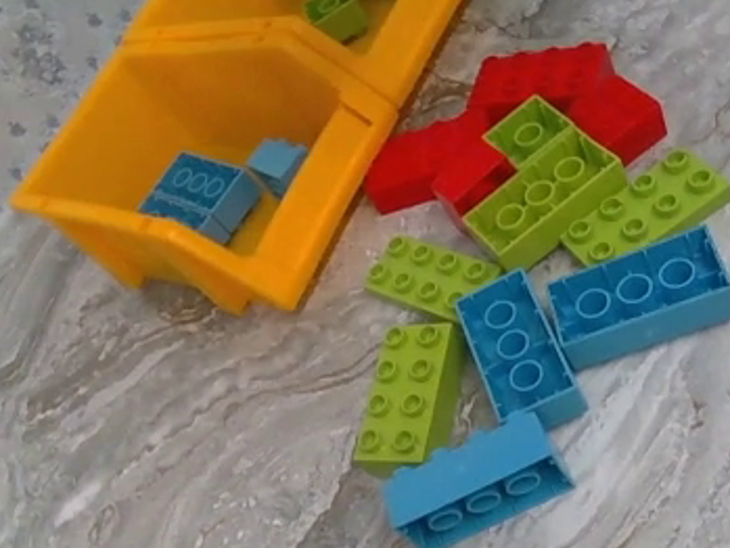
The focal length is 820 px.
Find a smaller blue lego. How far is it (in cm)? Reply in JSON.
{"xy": [277, 157], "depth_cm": 43.0}
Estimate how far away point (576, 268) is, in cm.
35.1
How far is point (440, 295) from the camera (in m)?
0.366
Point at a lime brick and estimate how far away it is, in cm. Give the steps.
Location: (668, 199)
Edge pixels: (582, 260), (712, 168)
Span in pixels = sqrt((712 - 582)**2 + (260 - 168)**2) = 159 px
Actual span ~ 6.2 cm
Depth = focal length * actual span / span in pixels = 820 * 6.2 / 159 = 32.0 cm
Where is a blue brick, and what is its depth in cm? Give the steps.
Location: (515, 350)
Edge pixels: (481, 374), (553, 341)
Span in pixels = sqrt((553 - 481)**2 + (374 - 341)**2) = 79 px
Actual span ~ 3.1 cm
Depth = focal length * actual span / span in pixels = 820 * 3.1 / 79 = 32.2 cm
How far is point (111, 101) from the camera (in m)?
0.470
